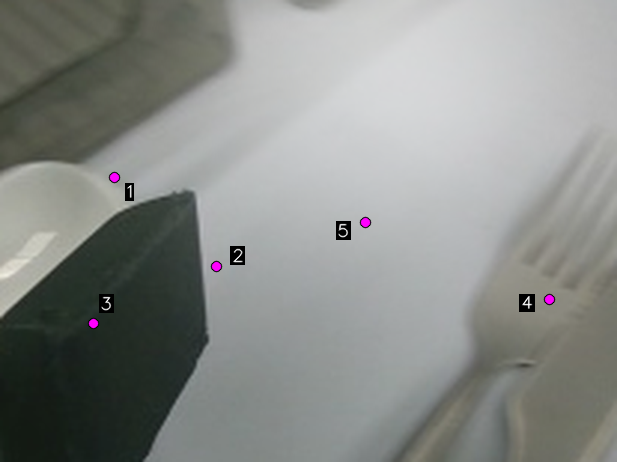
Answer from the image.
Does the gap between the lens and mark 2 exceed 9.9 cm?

yes

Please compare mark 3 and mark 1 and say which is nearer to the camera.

mark 3

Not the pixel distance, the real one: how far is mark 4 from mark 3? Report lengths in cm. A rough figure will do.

12 cm

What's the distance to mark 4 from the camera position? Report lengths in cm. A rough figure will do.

16 cm

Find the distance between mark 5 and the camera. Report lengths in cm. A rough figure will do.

17 cm

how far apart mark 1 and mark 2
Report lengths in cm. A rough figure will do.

4 cm

